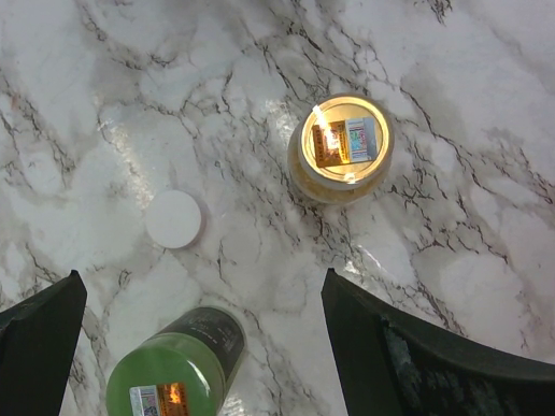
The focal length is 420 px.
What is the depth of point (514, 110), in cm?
25.0
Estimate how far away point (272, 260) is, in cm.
27.6
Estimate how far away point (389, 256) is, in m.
0.262
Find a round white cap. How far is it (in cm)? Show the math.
Location: (174, 214)
Edges: (173, 190), (173, 247)
Size in pixels = 247 - 190 = 57 px
True size ~ 3.7 cm
Depth = focal length * true size / size in pixels = 420 * 3.7 / 57 = 27.3 cm
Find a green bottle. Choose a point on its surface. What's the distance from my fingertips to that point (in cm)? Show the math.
Where the fingertips would meet: at (201, 288), depth ~ 14.9 cm
Green bottle: at (167, 390), depth ~ 17.8 cm
Forward = object depth - fingertip depth = 17.8 - 14.9 = 2.9 cm
Right of the fingertips ~ -1.6 cm
Down from the fingertips ~ 4.7 cm
Distance = sqrt(forward**2 + right**2 + down**2) = sqrt(2.9**2 + (-1.6)**2 + 4.7**2) = 5.7 cm
